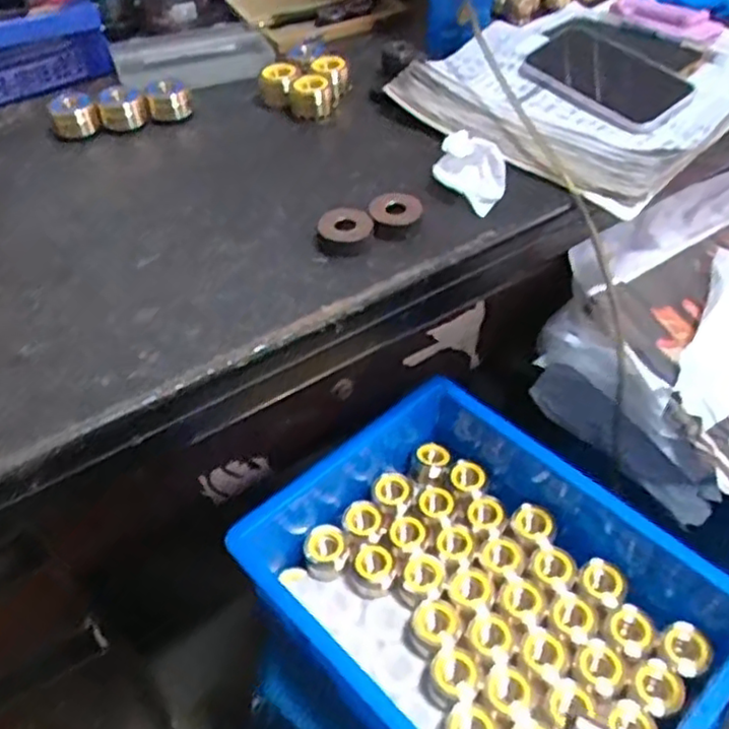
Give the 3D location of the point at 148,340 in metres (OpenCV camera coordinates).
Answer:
(-0.138, -0.015, 0.439)

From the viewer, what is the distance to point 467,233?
20.29 inches

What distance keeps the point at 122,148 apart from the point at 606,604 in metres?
0.57

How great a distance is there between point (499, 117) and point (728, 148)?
0.23m

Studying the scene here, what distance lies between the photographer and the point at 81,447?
394 mm

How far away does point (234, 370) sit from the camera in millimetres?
431

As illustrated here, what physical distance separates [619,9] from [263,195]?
418 mm

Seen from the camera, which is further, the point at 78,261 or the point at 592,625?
the point at 592,625

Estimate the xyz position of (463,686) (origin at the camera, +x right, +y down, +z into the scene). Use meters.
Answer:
(0.078, 0.253, 0.540)

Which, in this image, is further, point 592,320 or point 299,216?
point 592,320

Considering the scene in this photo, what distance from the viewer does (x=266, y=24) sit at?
74.7 cm

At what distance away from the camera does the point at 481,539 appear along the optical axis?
0.63 metres

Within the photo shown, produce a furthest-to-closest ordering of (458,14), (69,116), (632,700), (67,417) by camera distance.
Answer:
(458,14) > (69,116) > (632,700) > (67,417)

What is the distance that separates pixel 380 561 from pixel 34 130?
0.51 metres

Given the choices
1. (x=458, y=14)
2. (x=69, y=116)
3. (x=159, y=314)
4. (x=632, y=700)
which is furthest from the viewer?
(x=458, y=14)

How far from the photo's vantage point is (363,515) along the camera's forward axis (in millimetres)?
636

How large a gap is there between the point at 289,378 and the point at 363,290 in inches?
3.14

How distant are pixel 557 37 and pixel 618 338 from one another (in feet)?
1.04

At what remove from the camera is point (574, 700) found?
52.7cm

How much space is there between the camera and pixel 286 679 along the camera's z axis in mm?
572

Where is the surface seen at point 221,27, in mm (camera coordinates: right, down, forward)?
(-160, -377, 770)

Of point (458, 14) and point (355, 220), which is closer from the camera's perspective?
point (355, 220)

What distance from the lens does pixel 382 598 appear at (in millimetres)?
604
